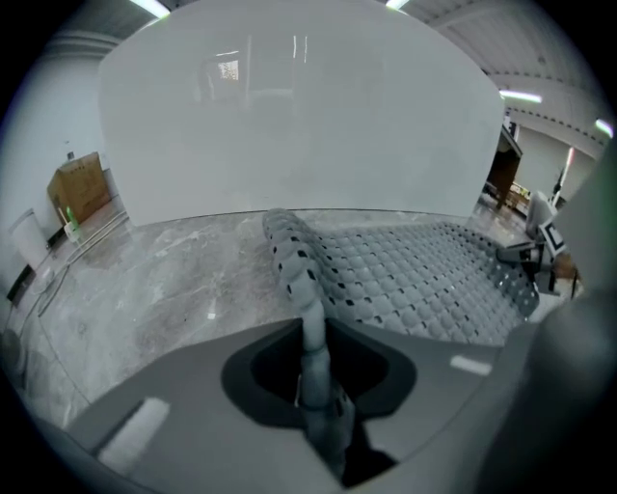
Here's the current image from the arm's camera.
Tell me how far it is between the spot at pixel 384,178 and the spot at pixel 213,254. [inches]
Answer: Roughly 16.4 inches.
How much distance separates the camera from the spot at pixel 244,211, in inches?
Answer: Roughly 13.9 inches.
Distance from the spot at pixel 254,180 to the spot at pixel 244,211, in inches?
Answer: Roughly 3.4 inches.
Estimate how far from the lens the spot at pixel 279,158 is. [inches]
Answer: Roughly 11.4 inches.
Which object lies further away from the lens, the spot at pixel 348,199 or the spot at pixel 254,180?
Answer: The spot at pixel 348,199.
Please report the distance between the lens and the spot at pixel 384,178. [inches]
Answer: Roughly 13.1 inches.
